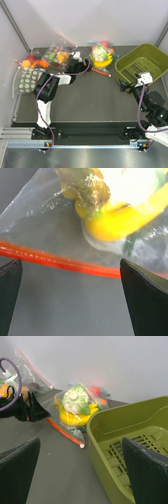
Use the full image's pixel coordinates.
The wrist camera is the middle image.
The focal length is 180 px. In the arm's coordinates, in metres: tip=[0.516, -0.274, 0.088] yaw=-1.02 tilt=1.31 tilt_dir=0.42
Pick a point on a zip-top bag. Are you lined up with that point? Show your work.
Zip-top bag: at (58, 227)
Where the gripper would land if lowered vertically: (48, 276)
Offset right in the image ~ 0.008 m
Offset up in the image ~ 0.062 m
Image right, in the arm's axes = (cos(yaw), sin(yaw)) = (cos(-1.02), sin(-1.02)) = (0.523, -0.852)
Image up, in the arm's axes = (-sin(yaw), cos(yaw)) = (0.852, 0.523)
Move = offset right * image right + offset up * image up = 0.008 * (0.523, -0.852) + 0.062 * (0.852, 0.523) = (0.057, 0.026) m
Target = tip + move = (0.516, -0.274) + (0.057, 0.026) = (0.573, -0.248) m
Length of the move = sqrt(0.057**2 + 0.026**2) = 0.063 m
Lined up (within 0.02 m)? 0.063 >= 0.02, so no
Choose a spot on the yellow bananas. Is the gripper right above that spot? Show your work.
Yellow bananas: at (130, 211)
Where the gripper would land if lowered vertically: (48, 276)
Offset right in the image ~ 0.075 m
Offset up in the image ~ 0.069 m
Image right, in the arm's axes = (cos(yaw), sin(yaw)) = (cos(-1.02), sin(-1.02)) = (0.523, -0.852)
Image up, in the arm's axes = (-sin(yaw), cos(yaw)) = (0.852, 0.523)
Move = offset right * image right + offset up * image up = 0.075 * (0.523, -0.852) + 0.069 * (0.852, 0.523) = (0.098, -0.028) m
Target = tip + move = (0.516, -0.274) + (0.098, -0.028) = (0.614, -0.302) m
Length of the move = sqrt(0.098**2 + (-0.028)**2) = 0.102 m
Lined up (within 0.02 m)? 0.102 >= 0.02, so no
